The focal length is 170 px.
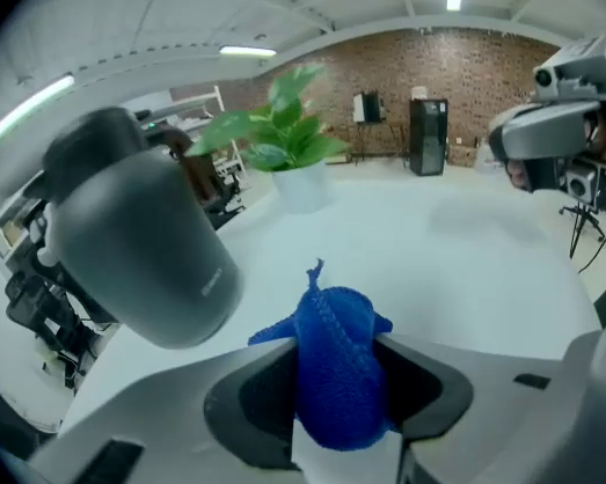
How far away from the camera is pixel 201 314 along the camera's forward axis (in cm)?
14.7

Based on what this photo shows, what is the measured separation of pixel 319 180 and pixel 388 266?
18.0 centimetres

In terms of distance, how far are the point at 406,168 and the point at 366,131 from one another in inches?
48.02

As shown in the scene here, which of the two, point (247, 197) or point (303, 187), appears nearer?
point (303, 187)

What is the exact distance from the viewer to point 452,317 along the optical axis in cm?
10.9

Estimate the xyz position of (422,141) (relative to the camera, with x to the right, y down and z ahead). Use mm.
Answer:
(1644, -1461, 1934)

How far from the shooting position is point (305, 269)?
0.21 m

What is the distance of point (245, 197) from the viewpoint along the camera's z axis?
2.79 m

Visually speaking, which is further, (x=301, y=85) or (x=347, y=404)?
(x=301, y=85)

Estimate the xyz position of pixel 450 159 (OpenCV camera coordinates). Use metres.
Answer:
(2.585, -1.542, 2.308)

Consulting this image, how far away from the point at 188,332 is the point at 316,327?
0.432 ft

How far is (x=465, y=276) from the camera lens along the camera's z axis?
0.13 metres

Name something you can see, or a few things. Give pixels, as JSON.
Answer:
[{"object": "cloth", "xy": [331, 306]}]

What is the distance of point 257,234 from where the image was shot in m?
0.30

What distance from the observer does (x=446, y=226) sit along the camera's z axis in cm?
19.5

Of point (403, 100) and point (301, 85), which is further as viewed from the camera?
point (403, 100)

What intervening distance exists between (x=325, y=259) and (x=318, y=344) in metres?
0.13

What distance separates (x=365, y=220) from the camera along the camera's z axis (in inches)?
10.02
